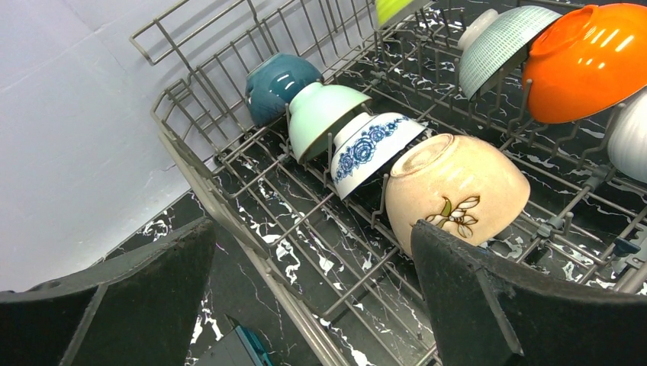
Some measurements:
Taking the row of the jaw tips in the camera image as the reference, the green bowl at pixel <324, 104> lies above it.
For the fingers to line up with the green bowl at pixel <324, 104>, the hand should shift 1 centimetre right.
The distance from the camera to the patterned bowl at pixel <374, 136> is 31 centimetres.
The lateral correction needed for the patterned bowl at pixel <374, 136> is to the right.
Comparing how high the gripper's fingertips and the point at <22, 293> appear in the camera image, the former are higher.
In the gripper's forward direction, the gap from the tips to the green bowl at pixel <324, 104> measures 23 centimetres.
